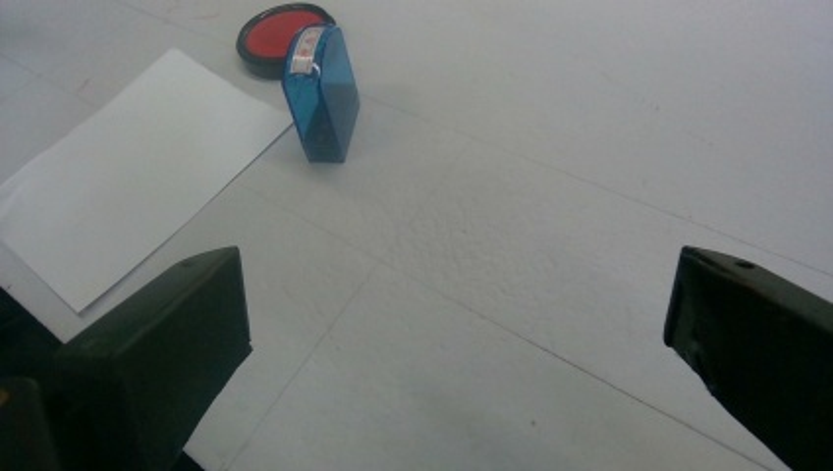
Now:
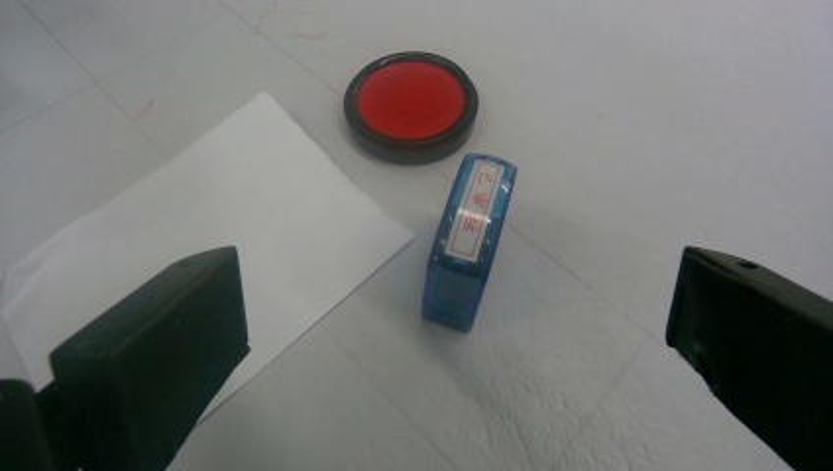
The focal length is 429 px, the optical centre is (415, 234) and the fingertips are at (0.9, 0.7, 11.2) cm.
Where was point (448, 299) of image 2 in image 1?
[312, 121]
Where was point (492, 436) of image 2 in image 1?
[365, 216]
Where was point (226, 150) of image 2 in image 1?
[147, 89]
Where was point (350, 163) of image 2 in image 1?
[247, 85]
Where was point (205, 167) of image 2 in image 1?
[132, 104]
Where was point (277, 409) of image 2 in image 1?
[207, 237]
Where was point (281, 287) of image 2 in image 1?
[202, 166]
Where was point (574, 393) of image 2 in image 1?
[422, 180]
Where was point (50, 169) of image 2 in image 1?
[11, 135]
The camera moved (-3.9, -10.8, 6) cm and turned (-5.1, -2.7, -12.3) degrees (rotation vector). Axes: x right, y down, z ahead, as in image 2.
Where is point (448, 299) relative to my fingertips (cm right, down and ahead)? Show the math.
Same point in image 1: (312, 121)
Lens distortion: small
With the camera's turn undone = (312, 121) rotated by (5.1, 2.7, 12.3) degrees = (361, 63)
Shift in y = 63 - 299 = -236 px
Pixels from centre = 63 - 234 = -171 px
Depth = (focal length * move down - pixels from centre * move ahead) / shift = (429 * (-10.8) - (-171) * 6) / (-236) = (-4633.2 - (-1026)) / (-236) = -3607.2 / (-236) = 15.3 cm
Right of the camera = (x - centre x) * depth / focal length = (448 - 415) * 15.3 / 429 = 1.2 cm
Down from the camera = (y - centre y) * depth / focal length = (299 - 234) * 15.3 / 429 = 2.3 cm
Offset = (right, down, depth) - fingertips = (1.2, 2.3, 15.3) - (0.9, 0.7, 11.2) = (0.3, 1.6, 4.1) cm
Is that point where the fingertips would close? no
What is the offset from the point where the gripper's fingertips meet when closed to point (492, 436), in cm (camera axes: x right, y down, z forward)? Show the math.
Same point in image 1: (365, 216)
Lens distortion: small
With the camera's turn undone = (365, 216) rotated by (5.1, 2.7, 12.3) degrees = (394, 170)
Shift in y = 170 - 436 = -266 px
Pixels from centre = 170 - 234 = -64 px
Depth = (focal length * move down - pixels from centre * move ahead) / shift = (429 * (-10.8) - (-64) * 6) / (-266) = (-4633.2 - (-384)) / (-266) = -4249.2 / (-266) = 16.0 cm
Right of the camera = (x - centre x) * depth / focal length = (492 - 415) * 16.0 / 429 = 2.9 cm
Down from the camera = (y - centre y) * depth / focal length = (436 - 234) * 16.0 / 429 = 7.5 cm
Offset = (right, down, depth) - fingertips = (2.9, 7.5, 16.0) - (0.9, 0.7, 11.2) = (2.0, 6.8, 4.8) cm
Is that point where the fingertips would close? no
